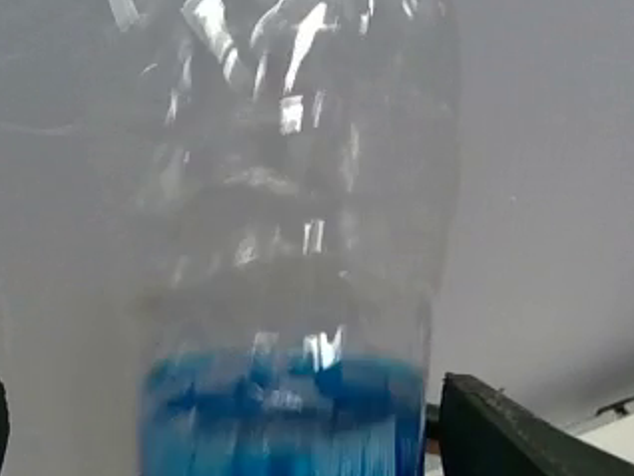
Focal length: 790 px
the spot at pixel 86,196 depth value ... 28.8 cm.
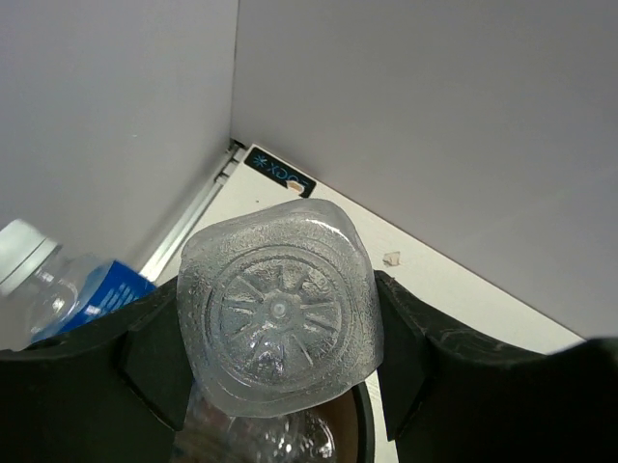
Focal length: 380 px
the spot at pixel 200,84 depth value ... 39.4 cm.
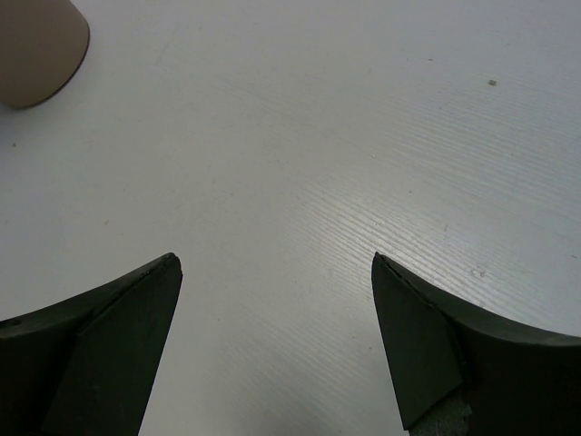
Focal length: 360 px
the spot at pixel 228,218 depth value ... 31.9 cm.
